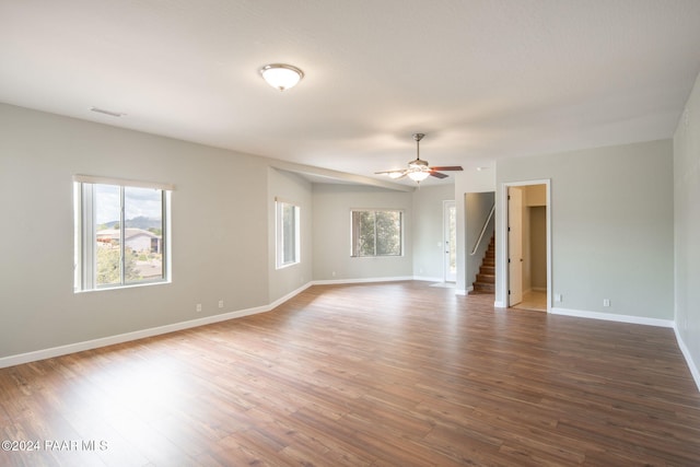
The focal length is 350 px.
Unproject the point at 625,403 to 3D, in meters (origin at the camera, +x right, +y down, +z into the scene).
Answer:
(2.29, 1.41, 2.94)

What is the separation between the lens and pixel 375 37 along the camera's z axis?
2482 millimetres

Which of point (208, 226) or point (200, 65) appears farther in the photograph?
point (208, 226)

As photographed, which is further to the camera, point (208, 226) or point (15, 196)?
point (208, 226)

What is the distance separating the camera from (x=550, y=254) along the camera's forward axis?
241 inches

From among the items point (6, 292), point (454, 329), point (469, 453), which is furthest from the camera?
point (454, 329)

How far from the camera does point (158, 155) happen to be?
16.5 feet

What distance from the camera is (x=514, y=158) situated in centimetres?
644

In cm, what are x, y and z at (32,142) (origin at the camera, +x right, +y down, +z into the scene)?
(-358, -102, 397)

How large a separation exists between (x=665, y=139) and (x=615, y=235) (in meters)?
1.54

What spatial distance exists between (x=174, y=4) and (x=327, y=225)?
301 inches

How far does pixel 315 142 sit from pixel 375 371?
3420 millimetres

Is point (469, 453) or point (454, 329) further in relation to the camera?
point (454, 329)

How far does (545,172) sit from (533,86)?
10.9 ft

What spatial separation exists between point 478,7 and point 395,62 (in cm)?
82

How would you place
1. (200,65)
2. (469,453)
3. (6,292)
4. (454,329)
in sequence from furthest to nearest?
1. (454,329)
2. (6,292)
3. (200,65)
4. (469,453)

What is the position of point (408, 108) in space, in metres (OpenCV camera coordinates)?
(0.65, -1.38, 3.89)

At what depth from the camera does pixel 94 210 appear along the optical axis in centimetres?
450

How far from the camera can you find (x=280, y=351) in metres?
4.27

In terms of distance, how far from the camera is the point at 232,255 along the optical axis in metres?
5.93

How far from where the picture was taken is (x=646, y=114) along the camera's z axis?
4.09 meters

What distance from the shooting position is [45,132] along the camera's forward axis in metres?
4.06

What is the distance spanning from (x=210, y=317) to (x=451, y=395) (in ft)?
13.2
